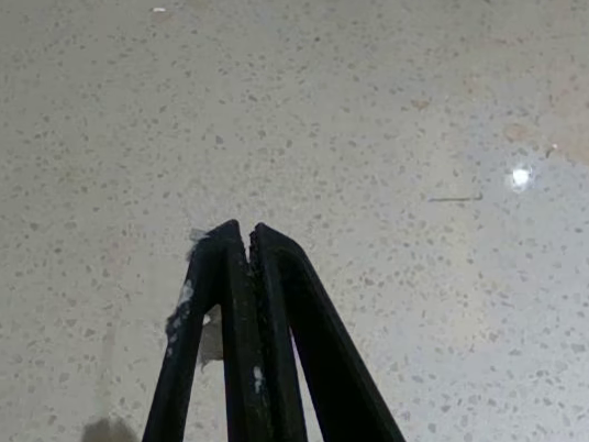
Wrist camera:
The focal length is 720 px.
- what is distance of the point at <236, 14> to the camera
I need it in inches. Leave out the unit.
= 15.8
- Not the pixel distance, the real one: how far is the point at <54, 319> from the point at <151, 345>, in inches? Leave out the unit.
= 1.7
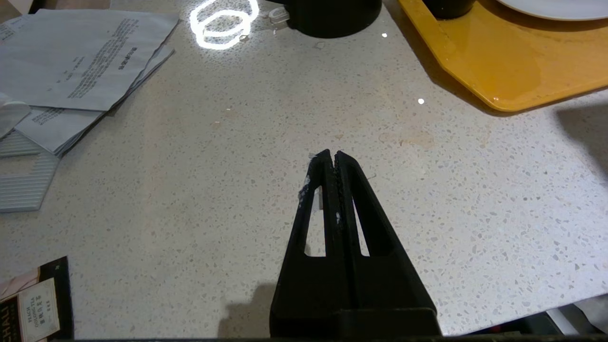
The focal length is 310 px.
- what is distance of the point at <255, 254> to the camera
I need it in inches. Leave out the unit.
= 11.2
- Not the pixel distance, the real one: how far is the point at <94, 293> from the point at <568, 162>, in inches? Leave out the unit.
= 18.5
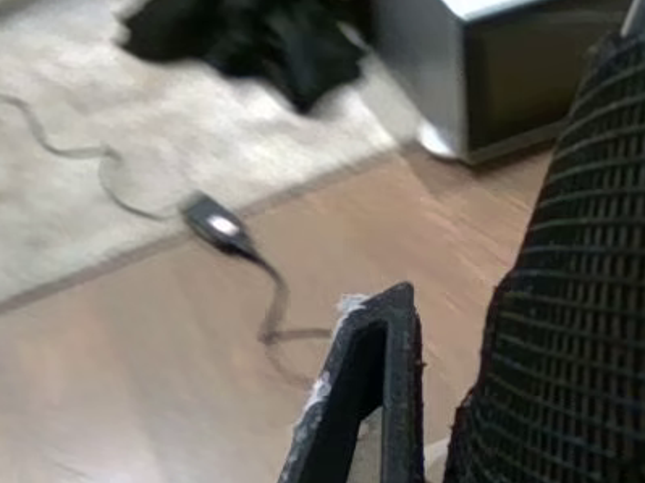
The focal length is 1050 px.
- what is distance of the point at <168, 399> to the camera
I need it in inches. Leave out the unit.
= 56.4
- Not the pixel distance, the real one: how far is the point at <474, 128> from the point at <555, 88>, in inches? Leave out the unit.
= 5.4
